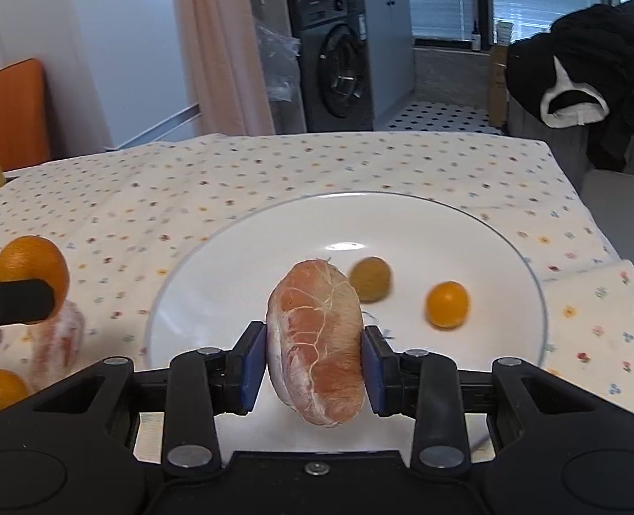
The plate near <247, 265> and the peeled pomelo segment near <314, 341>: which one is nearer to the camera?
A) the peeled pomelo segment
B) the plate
A
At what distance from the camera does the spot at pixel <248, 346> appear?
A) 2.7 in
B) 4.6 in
B
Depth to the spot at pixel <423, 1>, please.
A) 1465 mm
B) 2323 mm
B
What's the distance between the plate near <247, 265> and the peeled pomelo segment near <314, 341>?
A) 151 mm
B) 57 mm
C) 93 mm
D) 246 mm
A
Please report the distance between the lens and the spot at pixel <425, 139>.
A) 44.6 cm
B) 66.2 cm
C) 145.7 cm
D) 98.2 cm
A
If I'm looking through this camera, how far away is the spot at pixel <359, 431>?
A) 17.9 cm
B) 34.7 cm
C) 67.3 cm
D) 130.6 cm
A
